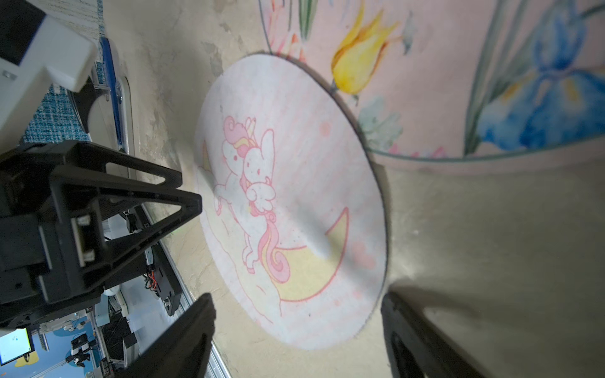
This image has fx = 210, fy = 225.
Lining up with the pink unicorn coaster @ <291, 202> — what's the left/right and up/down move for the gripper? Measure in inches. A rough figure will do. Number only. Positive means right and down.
[+0, -1]
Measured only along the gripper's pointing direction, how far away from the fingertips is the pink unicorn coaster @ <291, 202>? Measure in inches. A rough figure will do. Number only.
2
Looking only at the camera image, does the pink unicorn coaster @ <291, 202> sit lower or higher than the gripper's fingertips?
higher
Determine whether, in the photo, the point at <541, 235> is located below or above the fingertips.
above
